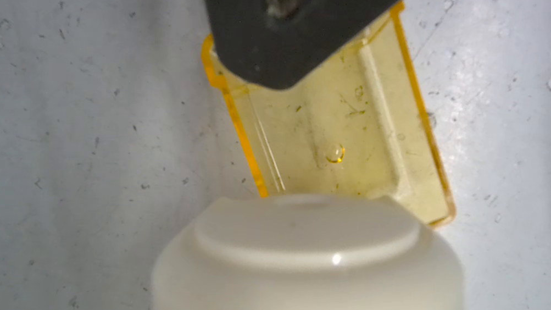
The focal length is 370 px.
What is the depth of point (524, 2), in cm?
11.8
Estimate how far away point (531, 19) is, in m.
0.119
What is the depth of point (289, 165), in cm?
11.9
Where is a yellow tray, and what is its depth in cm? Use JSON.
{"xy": [349, 132], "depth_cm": 11.9}
